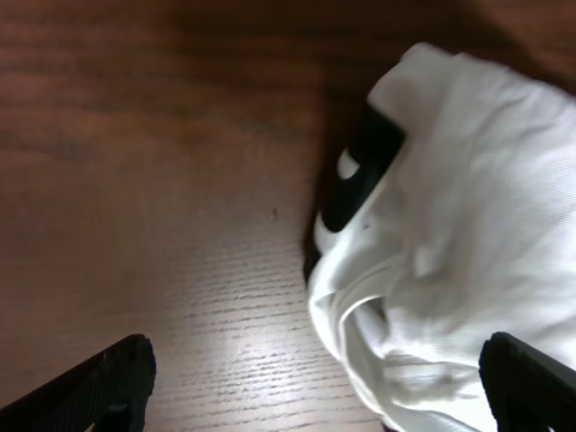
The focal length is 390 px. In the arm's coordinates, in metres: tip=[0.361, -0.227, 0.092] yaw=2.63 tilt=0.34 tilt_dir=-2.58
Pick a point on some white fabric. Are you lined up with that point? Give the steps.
White fabric: at (521, 233)
Spot straight below the gripper: (284, 253)
Gap right in the picture ≈ 0.065 m
Gap up in the picture ≈ 0.026 m
Picture right, in the arm's axes = (cos(yaw), sin(yaw)) = (cos(2.63), sin(2.63)) = (-0.872, 0.490)
Picture up, in the arm's axes = (-sin(yaw), cos(yaw)) = (-0.490, -0.872)
Move = gap right · picture right + gap up · picture up = 0.065 · (-0.872, 0.490) + 0.026 · (-0.490, -0.872) = (-0.069, 0.009) m
Target = tip + move = (0.361, -0.227) + (-0.069, 0.009) = (0.292, -0.218) m
Distance to move = √((-0.069)² + 0.009²) = 0.070 m
Lined up (within 0.02 m)? 0.070 ≥ 0.02, so no
